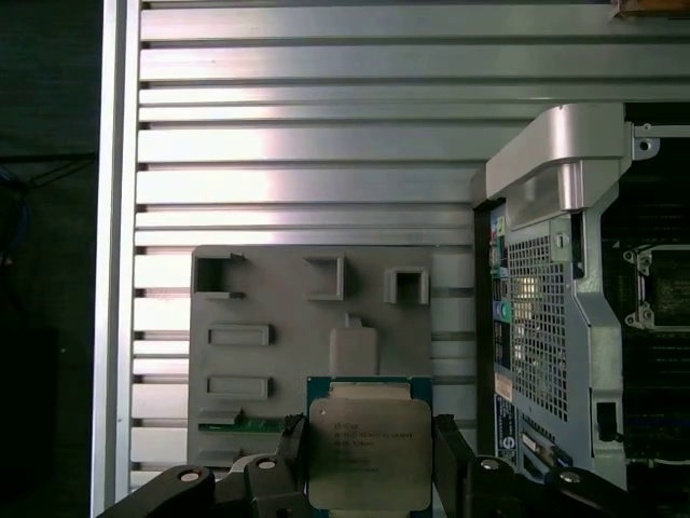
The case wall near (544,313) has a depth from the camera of 0.274 metres.
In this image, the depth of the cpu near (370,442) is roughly 0.148 metres.
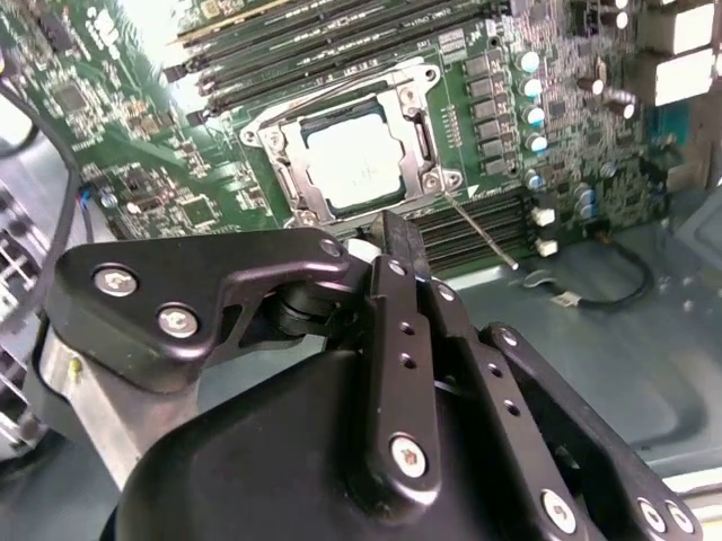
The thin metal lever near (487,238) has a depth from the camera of 0.253 metres.
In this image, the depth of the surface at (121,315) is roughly 0.066 metres.
